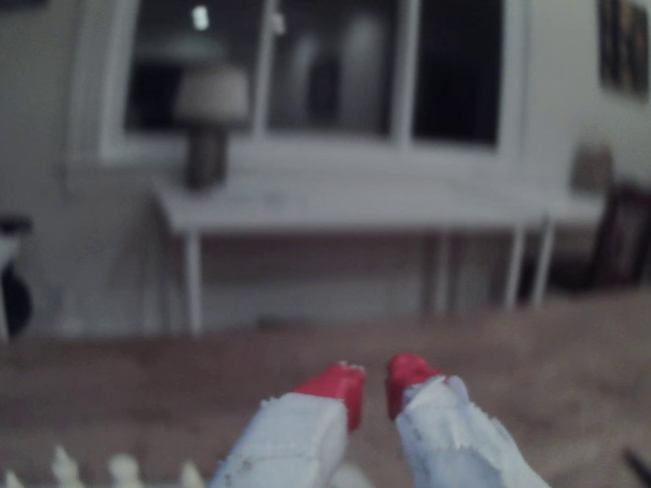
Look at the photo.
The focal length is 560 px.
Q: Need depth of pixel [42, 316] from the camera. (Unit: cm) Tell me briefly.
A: Pixel [42, 316] has a depth from the camera of 154.4 centimeters.
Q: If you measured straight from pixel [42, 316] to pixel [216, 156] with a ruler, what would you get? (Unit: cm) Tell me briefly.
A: The vector from pixel [42, 316] to pixel [216, 156] has a length of 77.9 centimeters.
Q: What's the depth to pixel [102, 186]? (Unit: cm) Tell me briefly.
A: The camera sees pixel [102, 186] at a depth of 152.0 centimeters.
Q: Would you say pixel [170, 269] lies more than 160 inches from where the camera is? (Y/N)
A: N
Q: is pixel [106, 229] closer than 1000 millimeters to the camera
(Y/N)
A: N
